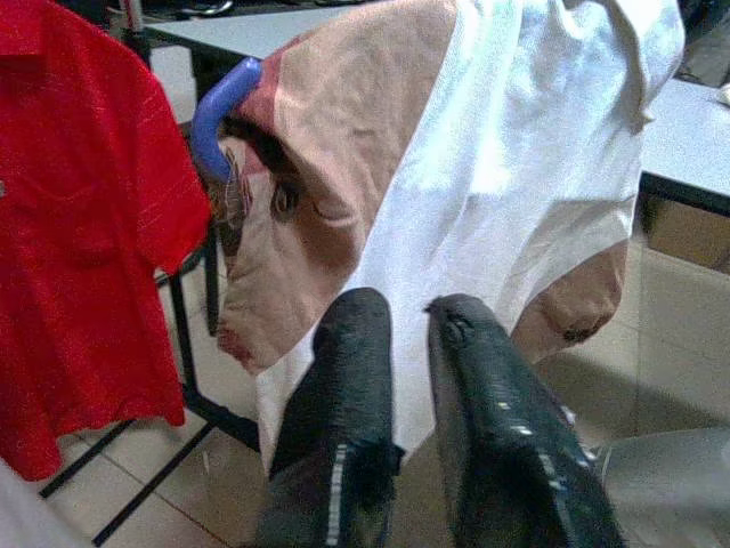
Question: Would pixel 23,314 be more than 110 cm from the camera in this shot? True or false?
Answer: False

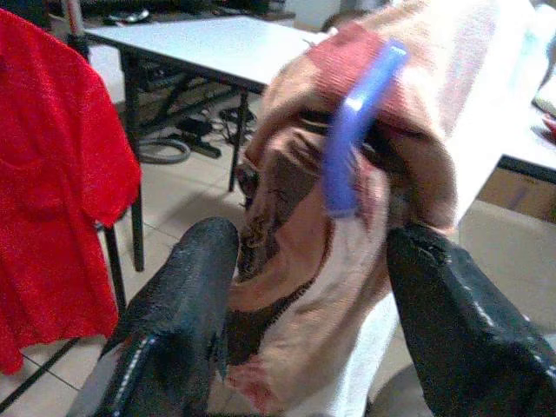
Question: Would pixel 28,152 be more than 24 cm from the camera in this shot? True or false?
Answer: True

